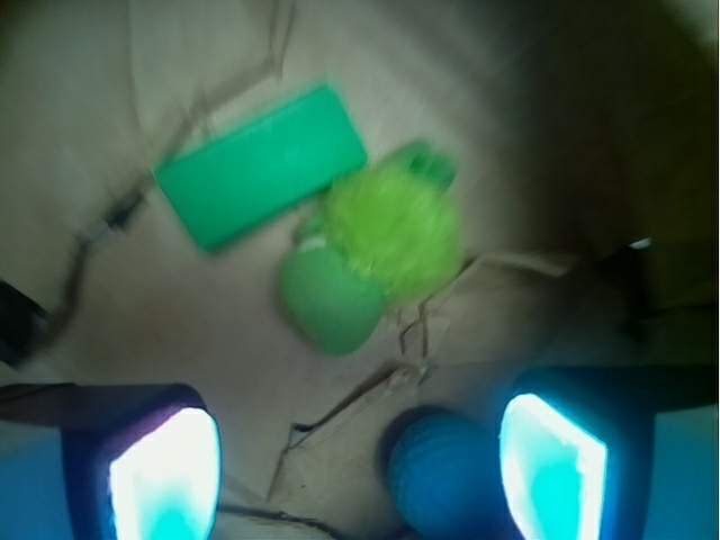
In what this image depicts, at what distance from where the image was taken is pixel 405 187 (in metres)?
0.104

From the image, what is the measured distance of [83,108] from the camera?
0.112 meters

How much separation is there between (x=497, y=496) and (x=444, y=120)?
127 mm

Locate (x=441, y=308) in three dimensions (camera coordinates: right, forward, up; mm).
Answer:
(38, 142, -13)

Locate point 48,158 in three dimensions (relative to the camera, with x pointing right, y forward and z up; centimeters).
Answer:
(-9.4, 11.2, 3.8)

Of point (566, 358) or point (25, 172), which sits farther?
point (566, 358)

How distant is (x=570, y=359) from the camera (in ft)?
0.472

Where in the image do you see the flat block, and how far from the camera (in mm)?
(260, 167), 111 mm

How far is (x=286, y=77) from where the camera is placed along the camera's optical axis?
0.124m

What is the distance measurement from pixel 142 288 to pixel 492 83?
14.1 centimetres

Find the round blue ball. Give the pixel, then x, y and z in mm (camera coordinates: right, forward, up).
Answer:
(444, 474), at (32, 114, -63)

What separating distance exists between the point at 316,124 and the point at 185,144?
0.044 meters

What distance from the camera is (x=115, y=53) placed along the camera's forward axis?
0.112m

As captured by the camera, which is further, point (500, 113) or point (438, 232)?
point (500, 113)

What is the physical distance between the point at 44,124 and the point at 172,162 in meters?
0.049

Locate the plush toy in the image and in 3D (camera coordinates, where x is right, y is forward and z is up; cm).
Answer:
(377,253), at (1.0, 10.3, 0.6)

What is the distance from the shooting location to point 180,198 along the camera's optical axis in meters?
0.107

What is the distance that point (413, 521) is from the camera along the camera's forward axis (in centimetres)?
11.6

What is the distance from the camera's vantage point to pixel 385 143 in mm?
131
